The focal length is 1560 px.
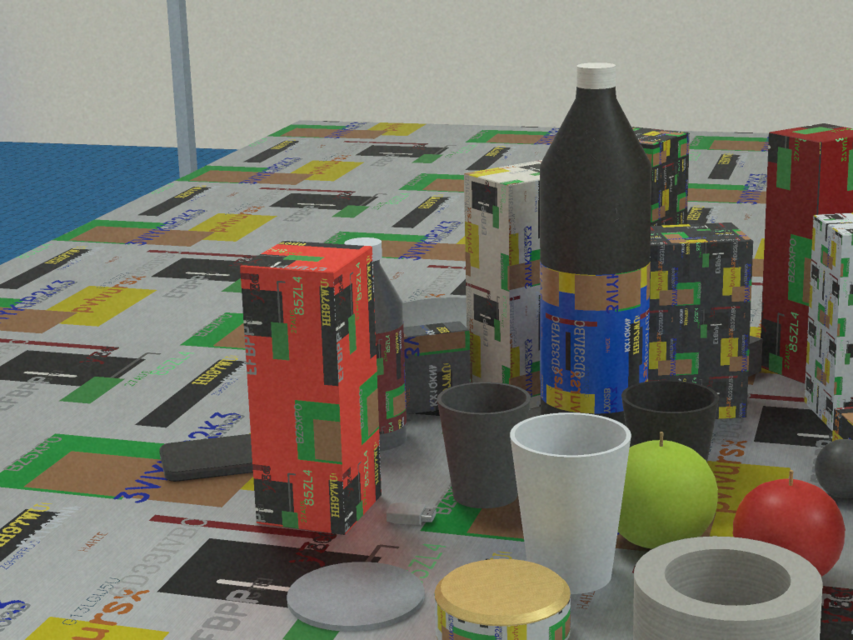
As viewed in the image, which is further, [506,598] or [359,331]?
[359,331]

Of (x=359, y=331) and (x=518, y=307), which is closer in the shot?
(x=359, y=331)

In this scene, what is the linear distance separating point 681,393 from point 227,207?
1.08 metres

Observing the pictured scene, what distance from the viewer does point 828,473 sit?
3.790 feet

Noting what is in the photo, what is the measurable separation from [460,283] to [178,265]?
0.35 meters

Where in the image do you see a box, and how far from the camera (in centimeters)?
(791, 207), 138.7 centimeters

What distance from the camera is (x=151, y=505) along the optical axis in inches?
46.96

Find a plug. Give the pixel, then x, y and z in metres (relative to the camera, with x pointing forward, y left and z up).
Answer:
(410, 513), at (1.144, 0.012, -0.142)

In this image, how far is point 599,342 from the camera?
1.23 meters

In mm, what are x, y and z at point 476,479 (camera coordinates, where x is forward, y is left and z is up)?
(1162, -38, -119)

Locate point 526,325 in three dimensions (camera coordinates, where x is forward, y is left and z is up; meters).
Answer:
(1.344, -0.086, -0.005)

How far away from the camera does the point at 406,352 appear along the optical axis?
134.9cm

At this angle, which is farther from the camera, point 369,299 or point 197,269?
point 197,269

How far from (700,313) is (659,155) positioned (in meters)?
0.21

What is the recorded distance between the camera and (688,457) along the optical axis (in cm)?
107.7

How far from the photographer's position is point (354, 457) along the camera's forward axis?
3.731ft

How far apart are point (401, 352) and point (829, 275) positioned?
0.36 metres

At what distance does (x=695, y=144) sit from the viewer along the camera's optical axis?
2.50 metres

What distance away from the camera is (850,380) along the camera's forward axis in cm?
129.0
